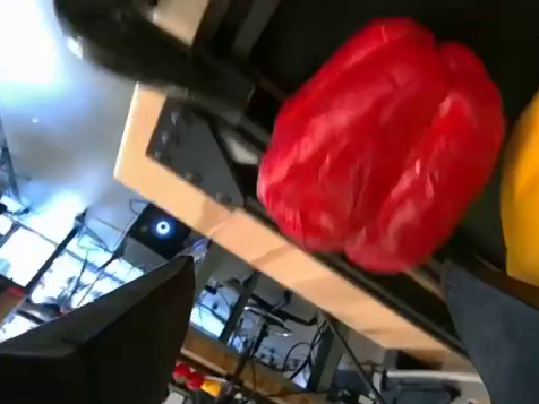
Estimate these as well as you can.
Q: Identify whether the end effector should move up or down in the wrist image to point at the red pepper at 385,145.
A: Up
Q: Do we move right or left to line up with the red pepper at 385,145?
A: Right
